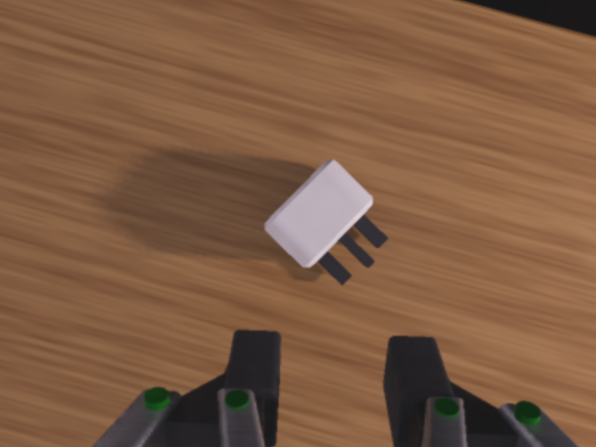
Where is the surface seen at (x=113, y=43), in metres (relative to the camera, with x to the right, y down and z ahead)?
(-0.082, -0.080, 0.254)

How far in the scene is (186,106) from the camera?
25.4 centimetres

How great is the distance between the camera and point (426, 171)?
0.838 ft

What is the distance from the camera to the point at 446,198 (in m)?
0.256

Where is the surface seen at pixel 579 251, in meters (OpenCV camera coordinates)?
(0.124, 0.012, 0.256)

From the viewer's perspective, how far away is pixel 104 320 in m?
0.253

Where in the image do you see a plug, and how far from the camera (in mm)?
(325, 220), 222 mm

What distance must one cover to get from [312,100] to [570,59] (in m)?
0.116

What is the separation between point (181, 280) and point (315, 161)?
7.9 cm

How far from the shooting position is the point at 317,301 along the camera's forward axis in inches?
10.02

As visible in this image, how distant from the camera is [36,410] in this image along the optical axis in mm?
252

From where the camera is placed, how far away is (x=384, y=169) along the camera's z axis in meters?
0.255

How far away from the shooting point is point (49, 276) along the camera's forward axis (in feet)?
0.830

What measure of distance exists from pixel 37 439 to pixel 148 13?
0.193 m
